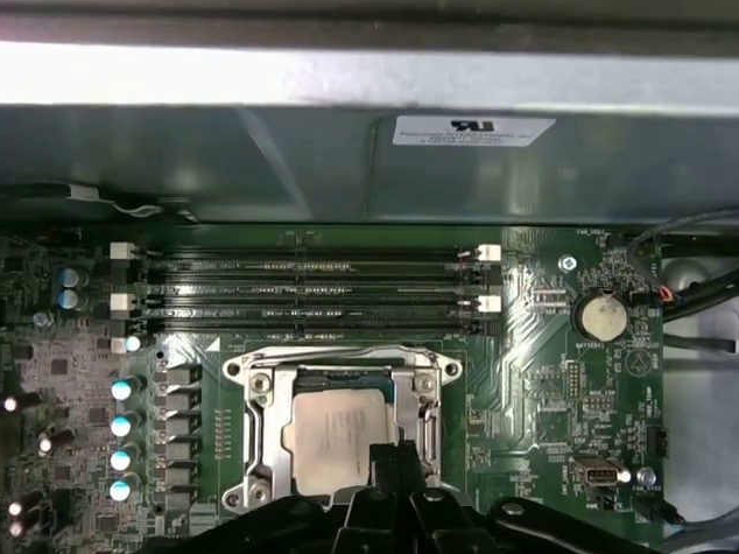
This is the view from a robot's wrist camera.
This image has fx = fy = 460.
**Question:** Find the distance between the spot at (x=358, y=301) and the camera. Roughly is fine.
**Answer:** roughly 199 mm

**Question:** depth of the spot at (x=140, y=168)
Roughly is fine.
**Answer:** roughly 133 mm

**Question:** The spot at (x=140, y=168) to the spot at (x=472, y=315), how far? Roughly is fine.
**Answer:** roughly 134 mm

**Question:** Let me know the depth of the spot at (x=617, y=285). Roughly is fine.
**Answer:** roughly 206 mm

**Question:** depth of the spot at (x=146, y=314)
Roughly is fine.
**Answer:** roughly 191 mm

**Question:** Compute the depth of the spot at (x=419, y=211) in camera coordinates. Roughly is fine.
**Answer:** roughly 183 mm

